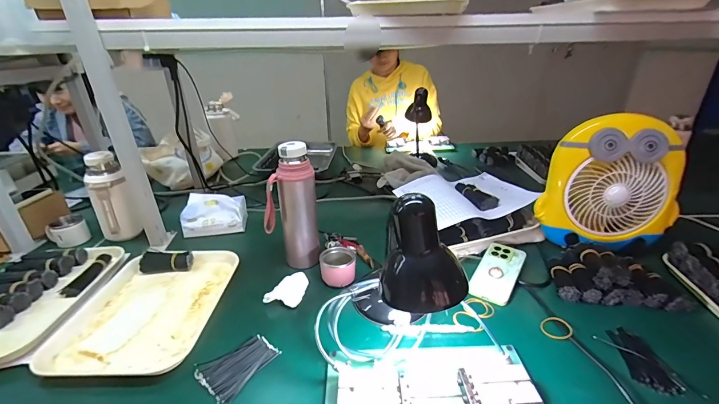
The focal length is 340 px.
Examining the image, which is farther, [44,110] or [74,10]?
[44,110]

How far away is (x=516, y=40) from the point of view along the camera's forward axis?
0.714 meters

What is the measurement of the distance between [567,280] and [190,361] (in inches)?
26.00

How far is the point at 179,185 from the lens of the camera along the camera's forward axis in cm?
107.8

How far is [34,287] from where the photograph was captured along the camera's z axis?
62.9cm

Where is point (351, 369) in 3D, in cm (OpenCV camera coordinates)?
(-1.1, 23.2, 46.8)

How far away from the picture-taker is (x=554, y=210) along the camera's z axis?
0.737 m

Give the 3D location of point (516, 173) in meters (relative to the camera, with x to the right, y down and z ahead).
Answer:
(0.565, -0.101, 1.215)

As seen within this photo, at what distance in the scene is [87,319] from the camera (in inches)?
23.27

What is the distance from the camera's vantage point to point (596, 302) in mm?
600

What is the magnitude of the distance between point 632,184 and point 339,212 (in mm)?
655

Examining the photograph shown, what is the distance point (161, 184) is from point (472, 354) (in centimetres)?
106.8

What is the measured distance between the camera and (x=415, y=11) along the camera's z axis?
63.7 cm

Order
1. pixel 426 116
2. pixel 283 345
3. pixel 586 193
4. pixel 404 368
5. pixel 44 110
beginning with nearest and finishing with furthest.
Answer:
pixel 404 368 < pixel 283 345 < pixel 586 193 < pixel 426 116 < pixel 44 110

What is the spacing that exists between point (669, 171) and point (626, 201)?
99 millimetres

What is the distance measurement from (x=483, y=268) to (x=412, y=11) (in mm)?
515

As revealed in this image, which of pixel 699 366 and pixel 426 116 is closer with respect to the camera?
pixel 699 366

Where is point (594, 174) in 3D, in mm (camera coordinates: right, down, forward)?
(481, -55, 693)

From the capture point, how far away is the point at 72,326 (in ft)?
1.879

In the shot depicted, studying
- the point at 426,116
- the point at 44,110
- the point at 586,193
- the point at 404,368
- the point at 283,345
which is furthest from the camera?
the point at 44,110

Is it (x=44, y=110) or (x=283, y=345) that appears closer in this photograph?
(x=283, y=345)

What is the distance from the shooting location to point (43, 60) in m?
0.880

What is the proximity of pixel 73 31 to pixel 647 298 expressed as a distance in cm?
110.8
